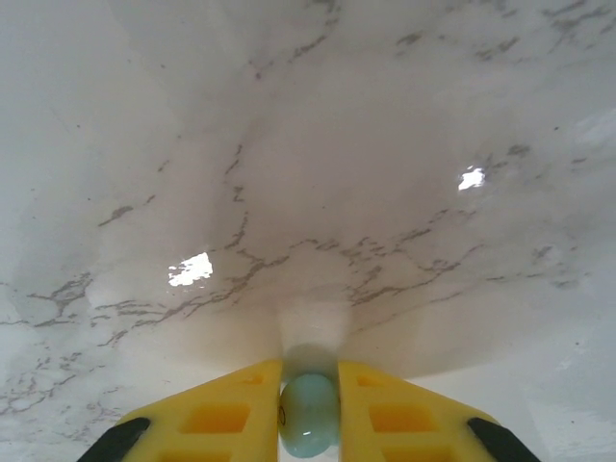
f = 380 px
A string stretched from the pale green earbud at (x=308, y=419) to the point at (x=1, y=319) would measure 7.6cm.
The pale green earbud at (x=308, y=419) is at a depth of 8.5cm.
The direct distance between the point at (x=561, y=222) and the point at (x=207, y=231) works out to 6.4cm.
